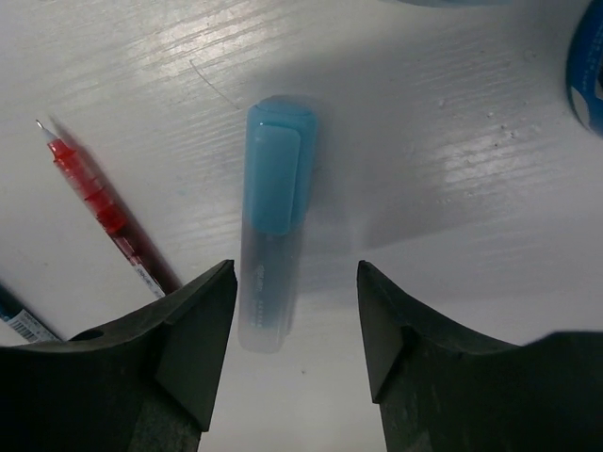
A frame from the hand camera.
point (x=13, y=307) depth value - 18.6 centimeters
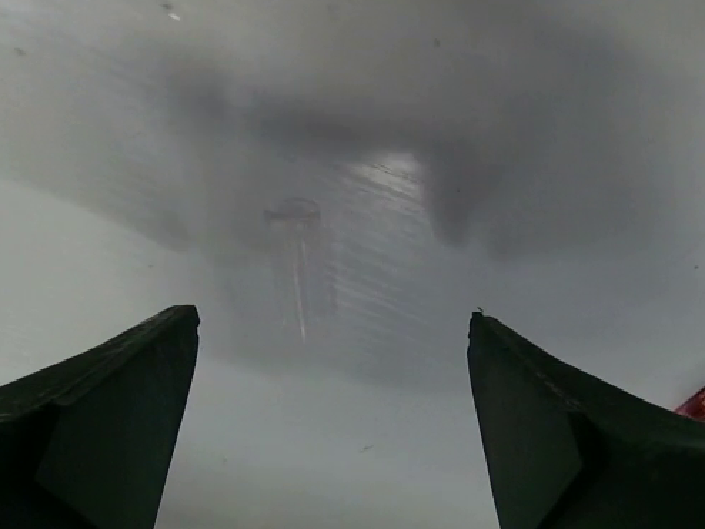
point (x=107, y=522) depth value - 9.7 centimeters
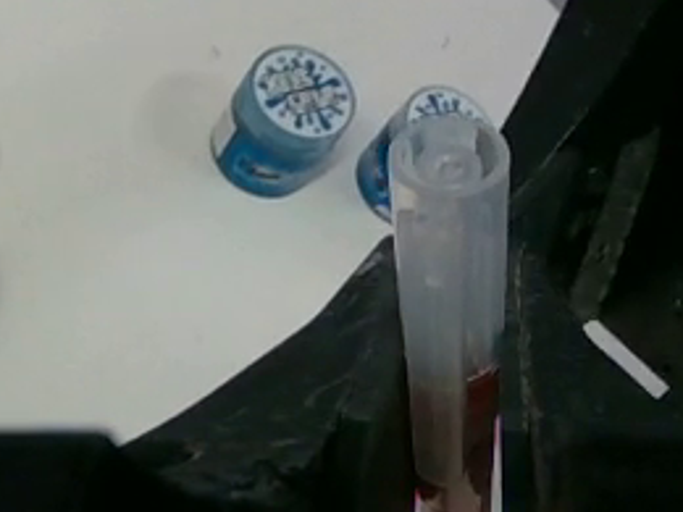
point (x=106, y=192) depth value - 59.3 centimeters
